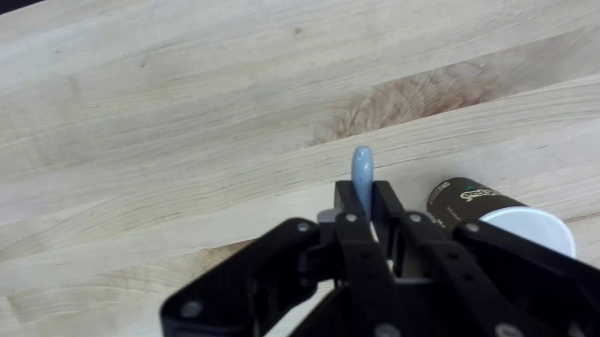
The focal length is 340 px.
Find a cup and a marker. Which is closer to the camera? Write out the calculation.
Cup: at (463, 200), depth ≈ 29.5 cm
Marker: at (361, 173), depth ≈ 17.0 cm
Depths: 17.0 < 29.5
Answer: marker
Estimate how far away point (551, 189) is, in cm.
35.2
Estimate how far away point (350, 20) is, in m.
0.31
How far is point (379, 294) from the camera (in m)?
0.08
